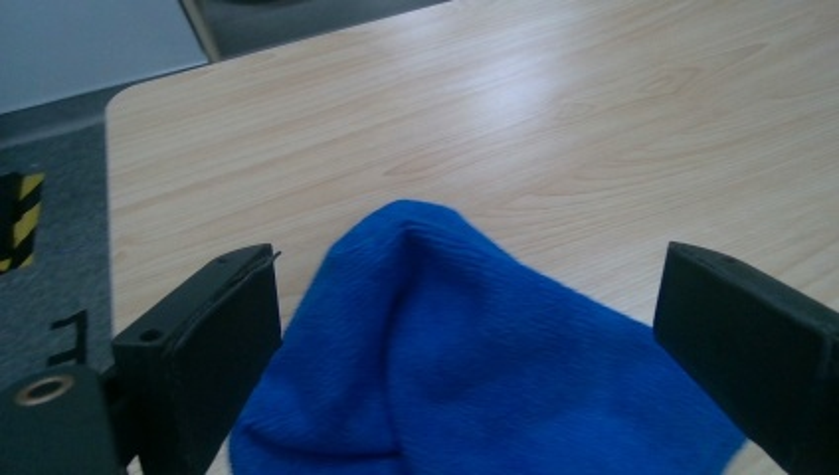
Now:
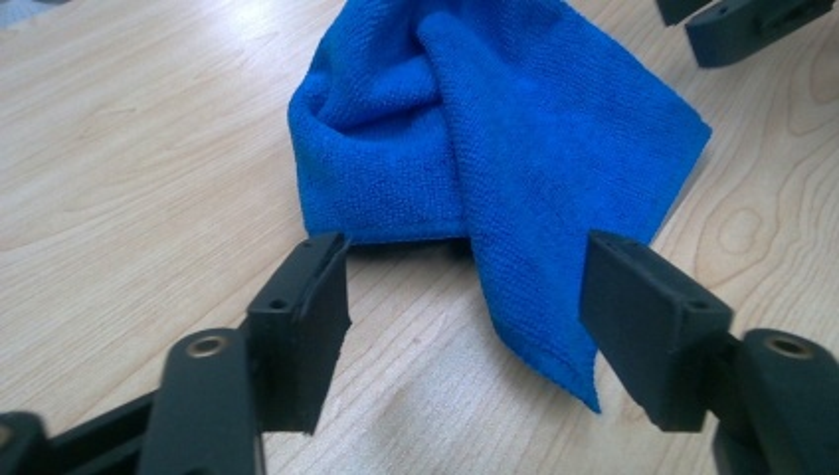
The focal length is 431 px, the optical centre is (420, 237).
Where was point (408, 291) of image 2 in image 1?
out of view
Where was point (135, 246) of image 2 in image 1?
[646, 224]
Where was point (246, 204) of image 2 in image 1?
[733, 218]
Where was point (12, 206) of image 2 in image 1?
[525, 162]
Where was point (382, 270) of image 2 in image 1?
out of view
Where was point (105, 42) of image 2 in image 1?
[538, 38]
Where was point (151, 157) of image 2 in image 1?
[627, 153]
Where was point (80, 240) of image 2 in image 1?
[595, 205]
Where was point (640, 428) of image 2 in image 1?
out of view
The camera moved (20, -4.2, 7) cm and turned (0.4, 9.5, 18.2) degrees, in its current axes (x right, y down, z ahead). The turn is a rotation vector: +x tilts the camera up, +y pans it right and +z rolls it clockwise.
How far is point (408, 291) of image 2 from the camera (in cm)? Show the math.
In image 1: out of view, so can't triangulate
Estimated depth: about 16.0 cm
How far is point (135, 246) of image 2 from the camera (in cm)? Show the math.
In image 1: (646, 224)
Lens distortion: small
Without the rotation = (646, 224) rotated by (-0.4, -9.5, -18.2) degrees = (549, 173)
Parallax in x = 549 - 135 = 414 px
Pixels from centre = 549 - 420 = 129 px
Depth = (focal length * move right - pixels from centre * move ahead) / parallax = (431 * 20 - 129 * 7) / 414 = (8620 - 903) / 414 = 7717 / 414 = 18.6 cm
